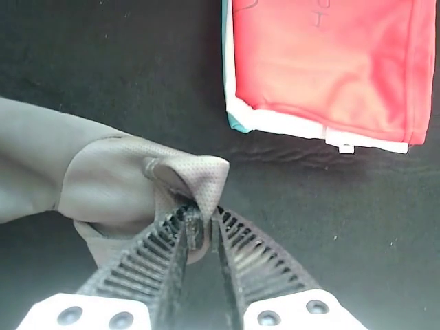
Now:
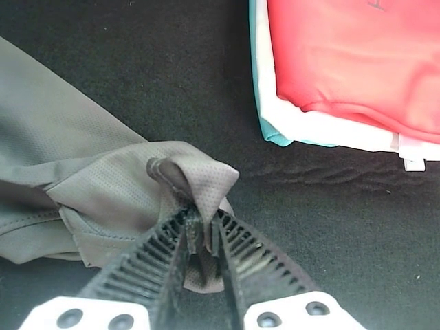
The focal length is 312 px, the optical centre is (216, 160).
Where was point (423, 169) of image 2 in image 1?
[352, 152]
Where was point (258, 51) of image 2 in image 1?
[226, 59]
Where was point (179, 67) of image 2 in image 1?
[166, 68]
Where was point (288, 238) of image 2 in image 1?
[247, 202]
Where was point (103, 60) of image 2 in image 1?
[105, 62]
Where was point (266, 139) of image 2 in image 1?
[232, 127]
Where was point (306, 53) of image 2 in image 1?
[257, 66]
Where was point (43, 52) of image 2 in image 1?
[57, 55]
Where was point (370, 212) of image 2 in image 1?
[310, 183]
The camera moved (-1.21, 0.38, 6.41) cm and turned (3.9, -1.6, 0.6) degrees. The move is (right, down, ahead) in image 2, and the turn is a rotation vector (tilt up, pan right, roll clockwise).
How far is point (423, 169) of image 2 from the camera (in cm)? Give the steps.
Match in image 1: (352, 152)
Lens distortion: small
Corrected for the turn = (352, 152) rotated by (-3.9, 1.6, -0.6) degrees = (363, 172)
Shift in x = 363 − 423 = -60 px
Pixels from centre = 363 − 216 = 147 px
Depth = (focal length × move right − pixels from centre × move ahead) ÷ shift = (312 × (-1.21) − 147 × 6.41) ÷ (-60) = (-377.52 − 942.27) ÷ (-60) = -1319.79 ÷ (-60) = 22.0 cm
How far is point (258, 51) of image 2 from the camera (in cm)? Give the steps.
Match in image 1: (226, 59)
Lens distortion: small
Corrected for the turn = (226, 59) rotated by (-3.9, 1.6, -0.6) degrees = (234, 82)
Shift in y = 82 − 51 = 31 px
Pixels from centre = 82 − 160 = -78 px
Depth = (focal length × move down − pixels from centre × move ahead) ÷ shift = (312 × 0.38 − (-78) × 6.41) ÷ 31 = (118.56 − (-499.98)) ÷ 31 = 618.54 ÷ 31 = 20.0 cm
